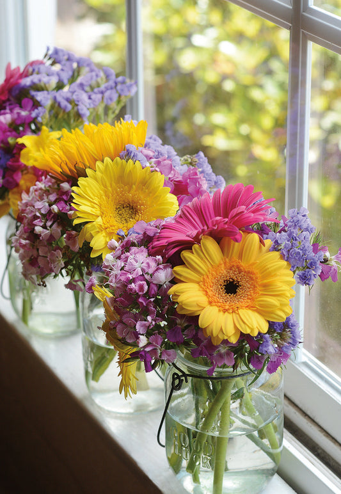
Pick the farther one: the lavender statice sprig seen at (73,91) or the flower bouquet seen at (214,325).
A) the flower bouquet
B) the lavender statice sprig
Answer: B
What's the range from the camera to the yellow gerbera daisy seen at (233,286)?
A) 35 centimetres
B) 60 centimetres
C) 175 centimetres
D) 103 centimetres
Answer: B
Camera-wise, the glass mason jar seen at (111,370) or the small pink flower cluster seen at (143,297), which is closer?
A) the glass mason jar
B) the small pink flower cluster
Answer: B
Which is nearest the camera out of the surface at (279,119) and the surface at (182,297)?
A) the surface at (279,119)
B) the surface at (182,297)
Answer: B
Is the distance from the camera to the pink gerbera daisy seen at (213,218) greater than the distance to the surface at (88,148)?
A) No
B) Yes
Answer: A
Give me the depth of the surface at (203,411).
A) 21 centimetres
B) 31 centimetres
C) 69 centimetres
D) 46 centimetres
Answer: C
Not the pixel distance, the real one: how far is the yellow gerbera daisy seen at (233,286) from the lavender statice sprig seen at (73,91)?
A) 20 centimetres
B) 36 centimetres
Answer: B
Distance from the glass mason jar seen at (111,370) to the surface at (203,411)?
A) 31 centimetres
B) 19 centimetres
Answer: B
